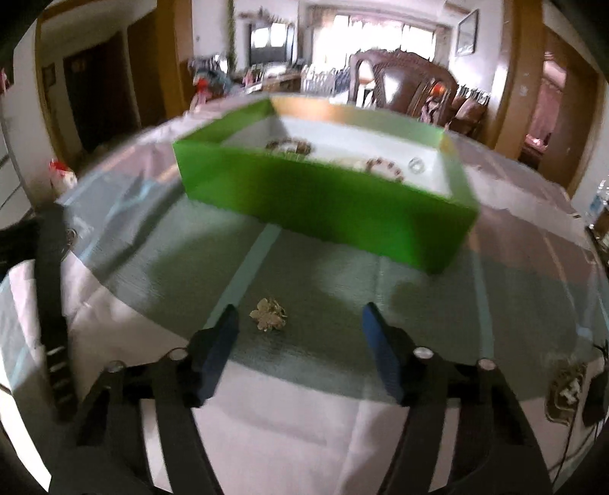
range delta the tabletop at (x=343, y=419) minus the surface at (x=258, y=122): -20.3 cm.
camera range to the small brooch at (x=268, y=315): 14.1 cm.
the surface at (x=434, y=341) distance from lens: 14.0 cm.
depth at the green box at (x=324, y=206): 17.9 cm.
